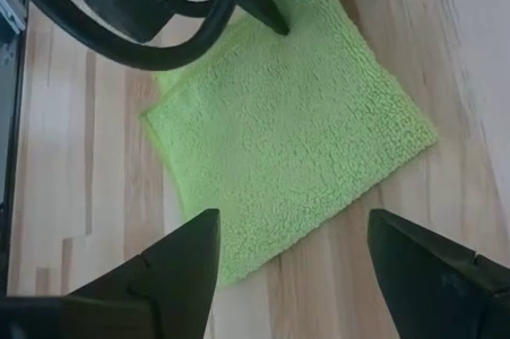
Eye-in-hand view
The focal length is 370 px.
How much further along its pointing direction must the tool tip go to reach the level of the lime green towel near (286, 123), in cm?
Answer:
Roughly 13.4 cm.
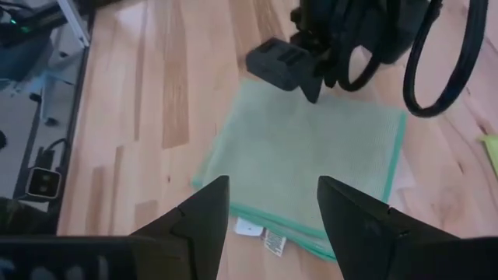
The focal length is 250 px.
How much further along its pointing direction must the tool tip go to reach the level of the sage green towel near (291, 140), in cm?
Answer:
Roughly 20.8 cm.
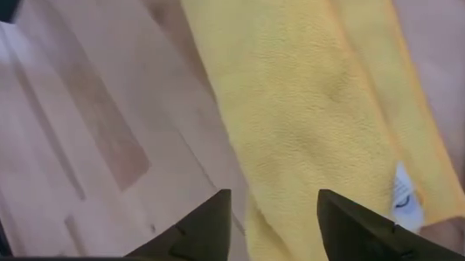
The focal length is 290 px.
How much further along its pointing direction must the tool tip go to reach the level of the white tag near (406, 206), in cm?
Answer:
Roughly 5.4 cm.
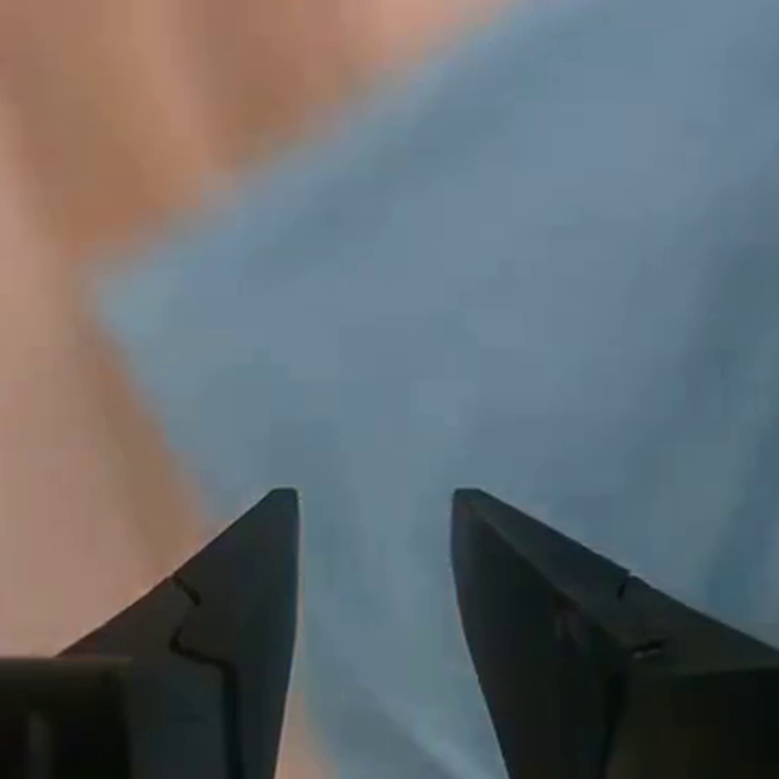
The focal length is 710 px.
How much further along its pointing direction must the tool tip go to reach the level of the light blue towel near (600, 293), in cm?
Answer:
Roughly 4.5 cm.
